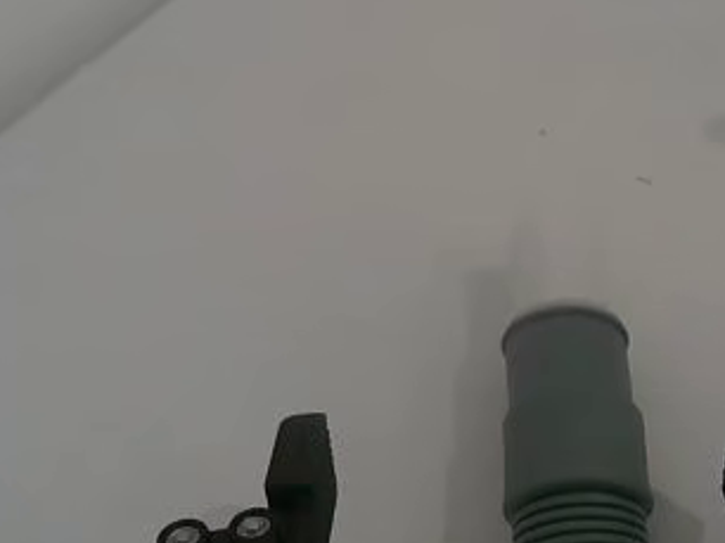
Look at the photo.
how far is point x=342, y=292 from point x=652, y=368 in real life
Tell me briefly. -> I get 2.7 inches.
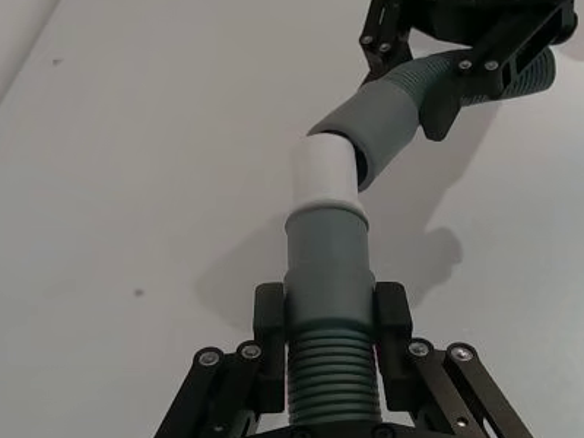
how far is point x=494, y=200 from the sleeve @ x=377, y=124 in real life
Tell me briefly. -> I get 7.2 inches.
